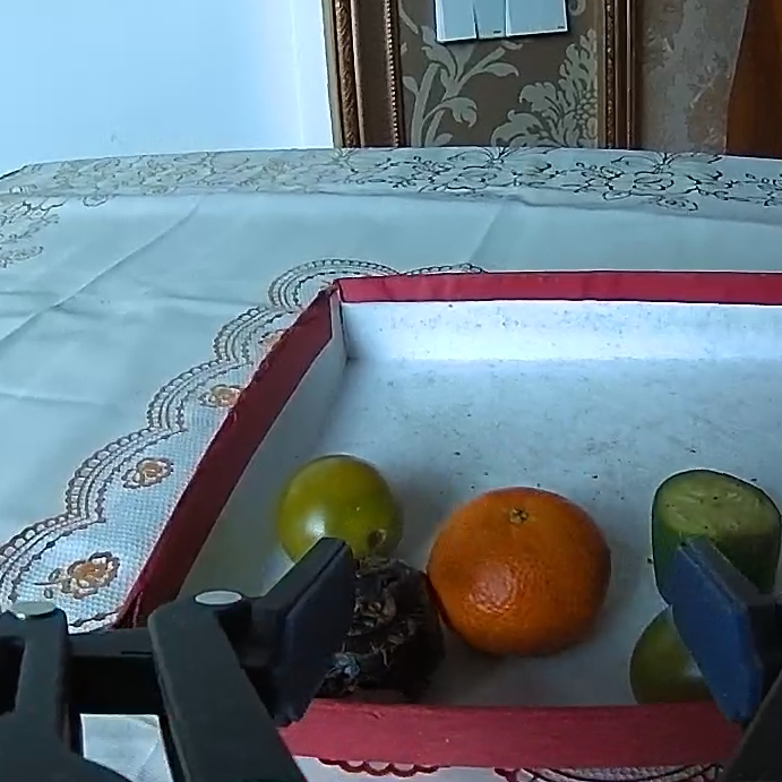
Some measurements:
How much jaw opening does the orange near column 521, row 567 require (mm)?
Approximately 42 mm.
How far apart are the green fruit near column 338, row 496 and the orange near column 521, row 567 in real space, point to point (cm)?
Approximately 5.5 cm.
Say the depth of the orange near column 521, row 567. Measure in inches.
Approximately 7.3 in.
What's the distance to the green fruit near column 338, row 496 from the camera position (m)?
Approximately 0.213 m.
